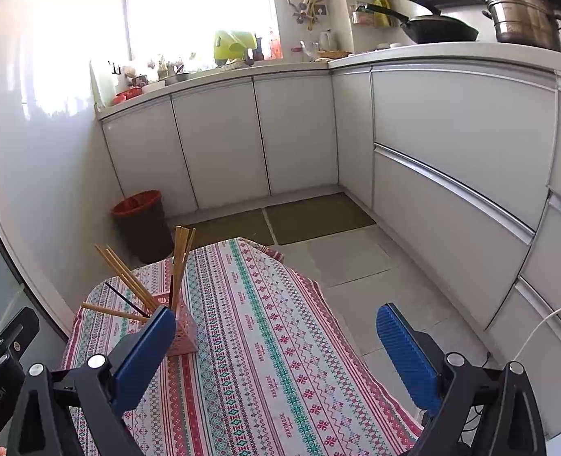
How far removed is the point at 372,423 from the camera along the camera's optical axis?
25.4cm

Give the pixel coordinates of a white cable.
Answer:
(557, 311)

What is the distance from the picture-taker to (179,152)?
3.778 ft

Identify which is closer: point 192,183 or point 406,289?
point 406,289

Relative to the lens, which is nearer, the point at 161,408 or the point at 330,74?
the point at 161,408

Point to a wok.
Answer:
[440,26]

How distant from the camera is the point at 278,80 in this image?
1.08 meters

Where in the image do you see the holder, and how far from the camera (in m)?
(185, 331), 0.372 m

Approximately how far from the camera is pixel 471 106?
41.2 centimetres

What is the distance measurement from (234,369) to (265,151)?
1.09 metres

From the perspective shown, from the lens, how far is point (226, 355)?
1.291ft

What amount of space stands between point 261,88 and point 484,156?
3.296ft

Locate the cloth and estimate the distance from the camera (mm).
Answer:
[265, 335], 425 mm

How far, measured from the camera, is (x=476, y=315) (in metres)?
0.52

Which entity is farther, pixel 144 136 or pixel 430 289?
pixel 144 136

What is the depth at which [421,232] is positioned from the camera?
2.503 feet

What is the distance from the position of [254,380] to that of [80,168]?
102.6 centimetres

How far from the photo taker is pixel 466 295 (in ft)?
1.87

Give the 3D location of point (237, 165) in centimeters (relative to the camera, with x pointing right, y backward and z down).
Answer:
(-22.2, -125.8, -32.1)

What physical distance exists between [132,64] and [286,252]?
1632 mm

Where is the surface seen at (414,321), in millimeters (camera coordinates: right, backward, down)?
(423, -667, 290)
